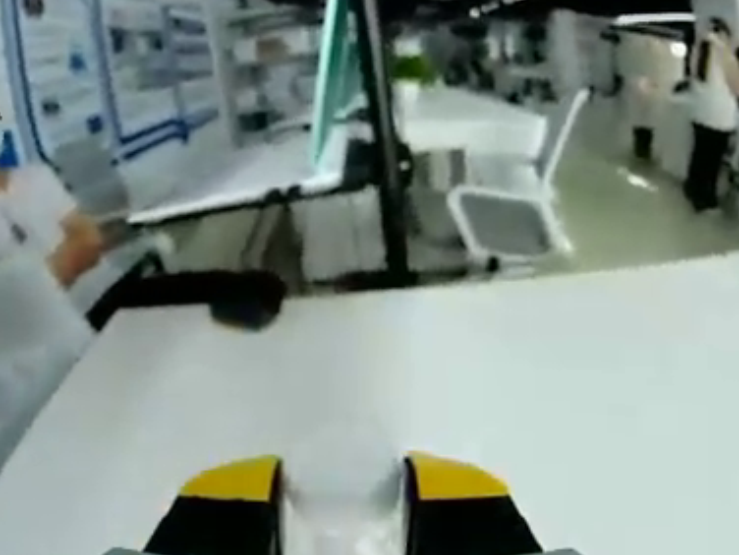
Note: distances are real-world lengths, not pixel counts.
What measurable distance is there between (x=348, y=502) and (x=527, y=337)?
351 mm

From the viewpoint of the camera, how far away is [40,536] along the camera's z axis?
20.8 centimetres

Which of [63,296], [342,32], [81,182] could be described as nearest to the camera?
[342,32]

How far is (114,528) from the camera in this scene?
0.231m

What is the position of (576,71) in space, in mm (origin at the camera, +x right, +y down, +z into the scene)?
(2402, -2293, 3901)

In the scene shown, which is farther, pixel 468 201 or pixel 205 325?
pixel 468 201

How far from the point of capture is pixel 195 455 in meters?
0.303

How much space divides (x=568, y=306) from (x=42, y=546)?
573 mm

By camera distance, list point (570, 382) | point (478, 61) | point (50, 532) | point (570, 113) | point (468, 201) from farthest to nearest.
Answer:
1. point (478, 61)
2. point (468, 201)
3. point (570, 113)
4. point (570, 382)
5. point (50, 532)

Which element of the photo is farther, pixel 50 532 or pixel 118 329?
pixel 118 329

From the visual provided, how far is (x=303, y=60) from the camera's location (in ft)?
14.090

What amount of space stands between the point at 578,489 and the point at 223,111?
4.606 metres

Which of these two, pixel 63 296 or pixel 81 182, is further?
pixel 81 182

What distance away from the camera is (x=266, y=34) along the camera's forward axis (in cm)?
415.6

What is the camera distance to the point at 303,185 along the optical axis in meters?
0.439

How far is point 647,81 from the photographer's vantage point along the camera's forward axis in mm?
3181

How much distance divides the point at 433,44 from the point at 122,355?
4.938m

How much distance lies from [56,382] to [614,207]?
3285 millimetres

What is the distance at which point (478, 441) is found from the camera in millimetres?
301

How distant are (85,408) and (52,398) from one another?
0.063 meters

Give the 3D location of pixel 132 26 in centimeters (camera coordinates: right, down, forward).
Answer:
(-169.0, -184.3, 227.5)

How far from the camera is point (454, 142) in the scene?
1.733 metres

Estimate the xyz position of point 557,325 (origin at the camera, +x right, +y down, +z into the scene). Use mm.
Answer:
(203, 52, 416)
